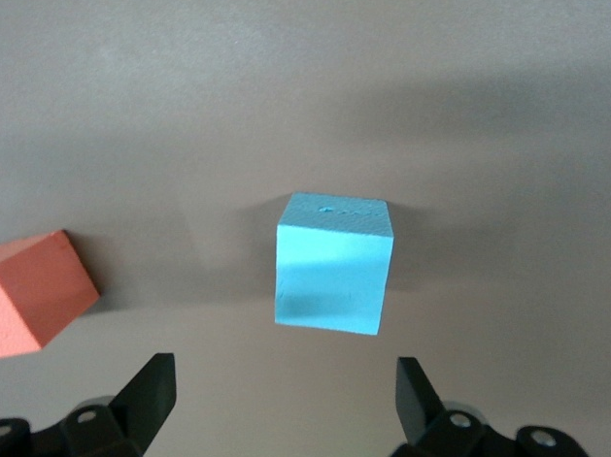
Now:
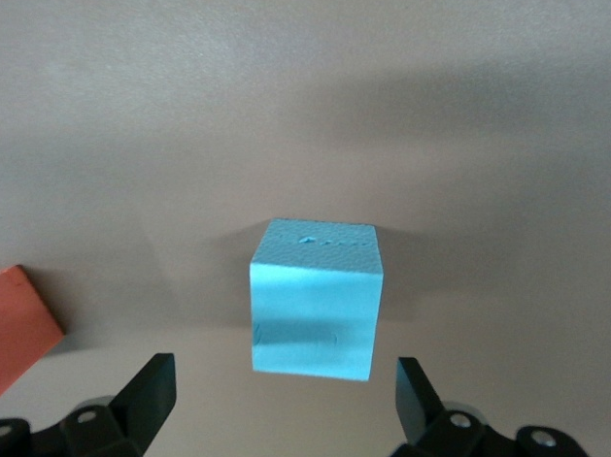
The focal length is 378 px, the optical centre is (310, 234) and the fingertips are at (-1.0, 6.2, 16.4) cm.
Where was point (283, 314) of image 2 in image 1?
[304, 271]
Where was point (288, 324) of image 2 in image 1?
[308, 280]
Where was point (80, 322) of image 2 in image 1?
[115, 284]
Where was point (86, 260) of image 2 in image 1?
[124, 226]
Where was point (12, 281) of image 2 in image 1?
[56, 244]
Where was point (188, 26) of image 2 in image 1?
[227, 16]
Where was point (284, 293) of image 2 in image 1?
[305, 252]
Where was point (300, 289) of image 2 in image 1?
[320, 249]
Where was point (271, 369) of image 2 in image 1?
[291, 321]
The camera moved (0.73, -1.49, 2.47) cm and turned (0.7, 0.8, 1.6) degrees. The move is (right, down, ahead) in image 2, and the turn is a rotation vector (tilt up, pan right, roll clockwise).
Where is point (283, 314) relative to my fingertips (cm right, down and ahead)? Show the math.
Match in image 1: (304, 271)
Lens distortion: small
With the camera's turn undone = (304, 271) rotated by (-0.7, -0.8, -1.6) degrees = (300, 276)
Shift in y = 276 − 314 = -38 px
Pixels from centre = 276 − 234 = 42 px
Depth = (focal length × move down − pixels from centre × move ahead) / shift = (378 × (-1.49) − 42 × 2.47) / (-38) = (-563.22 − 103.74) / (-38) = -666.96 / (-38) = 17.6 cm
Right of the camera = (x − centre x) × depth / focal length = (283 − 310) × 17.6 / 378 = -1.3 cm
Down from the camera = (y − centre y) × depth / focal length = (314 − 234) × 17.6 / 378 = 3.7 cm
From the fingertips = (right, down, depth) − fingertips = (-1.3, 3.7, 17.6) − (-1.0, 6.2, 16.4) = (-0.3, -2.5, 1.2) cm
Between the fingers? no
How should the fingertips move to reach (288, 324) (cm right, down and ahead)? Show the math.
Match in image 1: (308, 280)
Lens distortion: small
With the camera's turn undone = (308, 280) rotated by (-0.7, -0.8, -1.6) degrees = (304, 285)
Shift in y = 285 − 324 = -39 px
Pixels from centre = 285 − 234 = 51 px
Depth = (focal length × move down − pixels from centre × move ahead) / shift = (378 × (-1.49) − 51 × 2.47) / (-39) = (-563.22 − 125.97) / (-39) = -689.19 / (-39) = 17.7 cm
Right of the camera = (x − centre x) × depth / focal length = (288 − 310) × 17.7 / 378 = -1.0 cm
Down from the camera = (y − centre y) × depth / focal length = (324 − 234) × 17.7 / 378 = 4.2 cm
From the fingertips = (right, down, depth) − fingertips = (-1.0, 4.2, 17.7) − (-1.0, 6.2, 16.4) = (0.0, -2.0, 1.3) cm
Between the fingers? no
